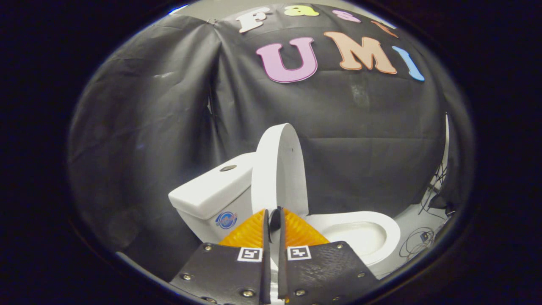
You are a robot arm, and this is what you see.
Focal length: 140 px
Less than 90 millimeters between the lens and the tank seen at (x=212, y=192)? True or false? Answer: False
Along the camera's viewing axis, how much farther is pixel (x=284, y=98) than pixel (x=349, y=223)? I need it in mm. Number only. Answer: 244
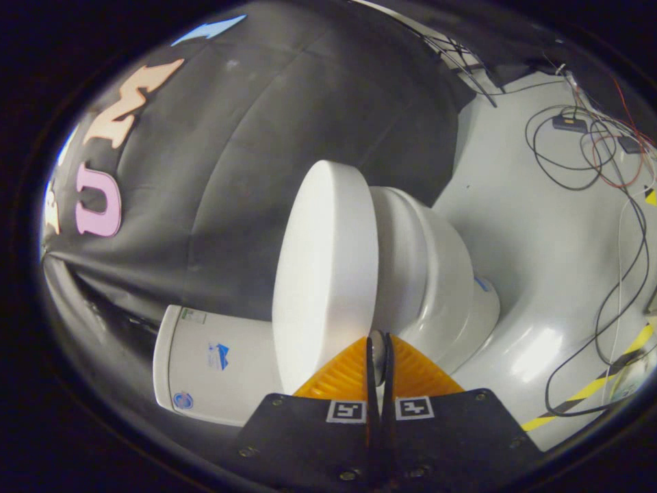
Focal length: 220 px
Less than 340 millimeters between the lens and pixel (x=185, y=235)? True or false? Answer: False
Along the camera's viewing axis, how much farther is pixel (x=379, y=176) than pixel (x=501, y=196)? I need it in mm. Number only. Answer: 178
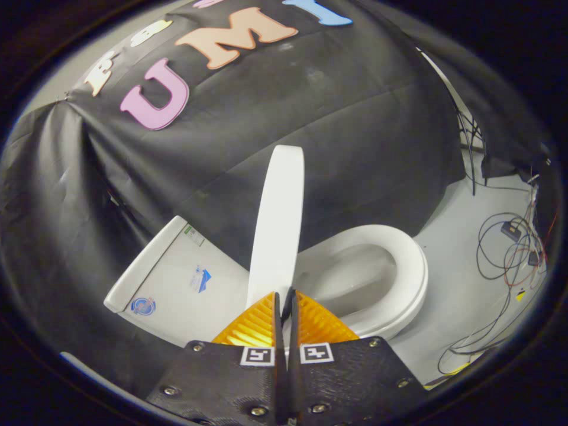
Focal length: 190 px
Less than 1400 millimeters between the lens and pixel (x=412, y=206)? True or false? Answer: True
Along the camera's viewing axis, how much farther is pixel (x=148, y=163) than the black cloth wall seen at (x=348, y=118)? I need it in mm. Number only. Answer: 145
